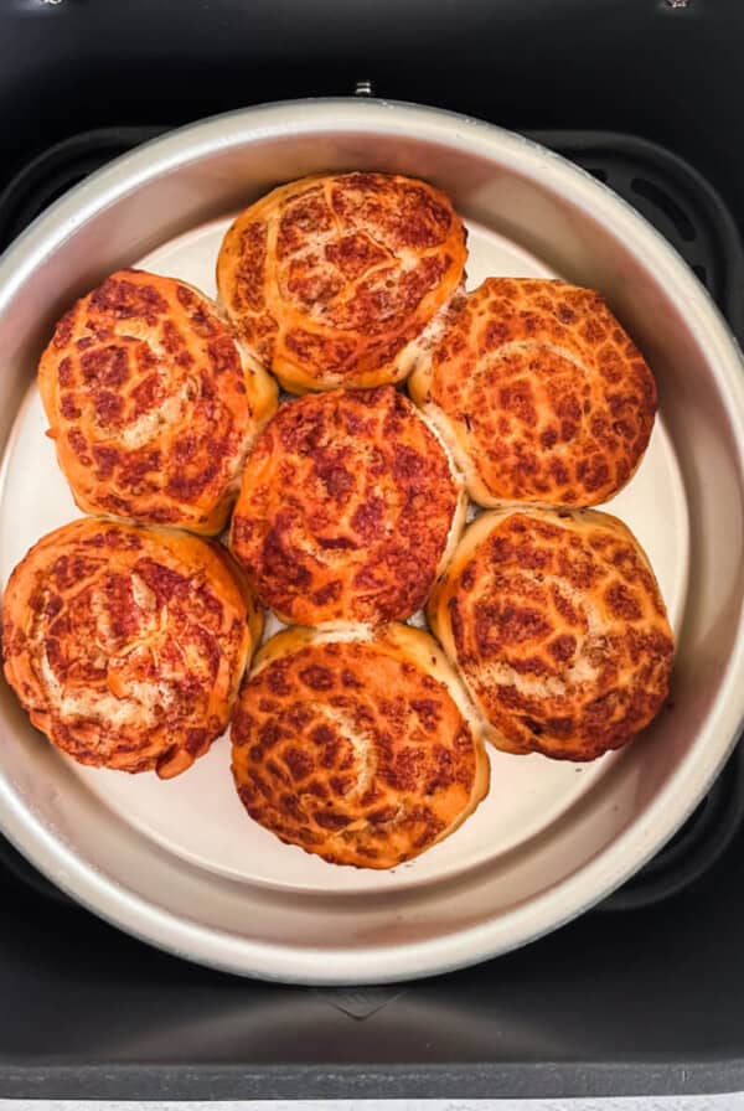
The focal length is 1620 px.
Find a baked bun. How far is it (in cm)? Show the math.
Pixel: (153, 402)
Edge pixels: (113, 275), (192, 531)
Apparent size = √((192 − 113)² + (531 − 275)²) = 268 px
True size ≈ 6.9 cm
Distance = focal length × true size ÷ apparent size = 1620 × 6.9 ÷ 268 = 41.7 cm
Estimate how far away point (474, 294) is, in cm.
43.3
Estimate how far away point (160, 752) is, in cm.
42.1
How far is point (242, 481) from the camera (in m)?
0.427
